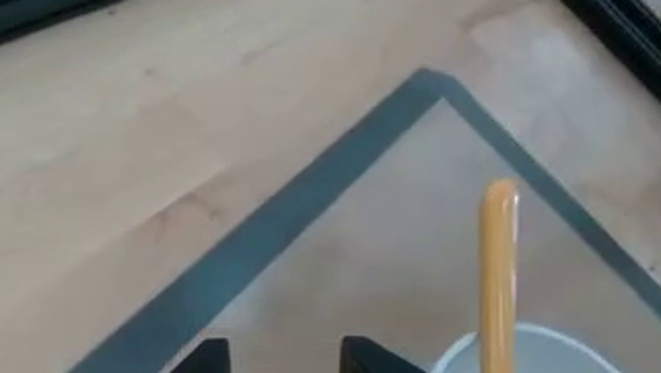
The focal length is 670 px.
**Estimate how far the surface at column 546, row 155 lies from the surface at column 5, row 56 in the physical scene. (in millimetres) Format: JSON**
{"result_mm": 367}

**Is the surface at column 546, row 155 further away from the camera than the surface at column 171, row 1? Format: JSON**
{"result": true}

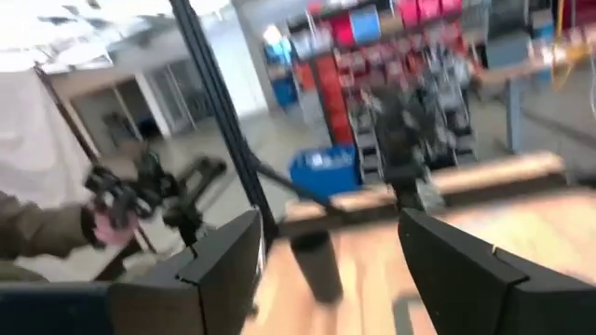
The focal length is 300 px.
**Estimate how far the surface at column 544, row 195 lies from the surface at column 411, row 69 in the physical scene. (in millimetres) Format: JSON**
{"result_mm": 1647}

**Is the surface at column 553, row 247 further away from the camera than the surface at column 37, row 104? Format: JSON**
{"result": false}

